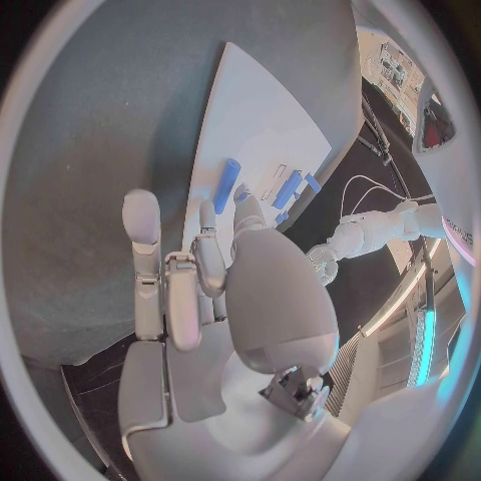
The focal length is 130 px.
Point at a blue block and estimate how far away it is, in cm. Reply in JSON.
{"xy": [288, 189], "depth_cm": 19.3}
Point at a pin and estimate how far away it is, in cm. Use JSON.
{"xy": [227, 184], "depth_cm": 11.3}
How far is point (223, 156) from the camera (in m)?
0.109
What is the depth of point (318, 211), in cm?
70.6
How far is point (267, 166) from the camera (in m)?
0.161
